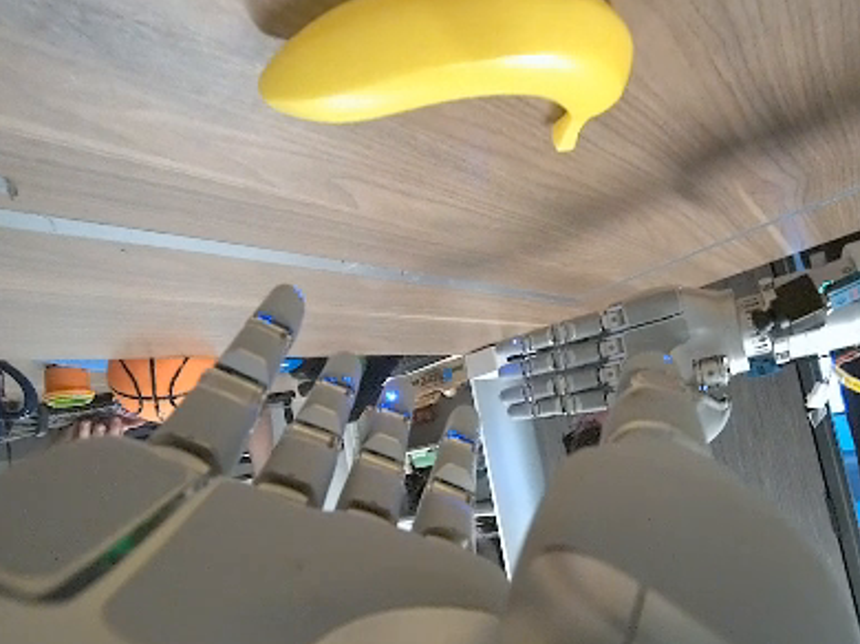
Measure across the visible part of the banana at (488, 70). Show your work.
Actual size: about 14.3 cm
Edge pixels: (265, 70), (631, 70)
Size in pixels = 631 - 265 = 366 px
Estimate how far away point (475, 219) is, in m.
0.371
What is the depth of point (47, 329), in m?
0.393
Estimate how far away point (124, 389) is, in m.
0.540
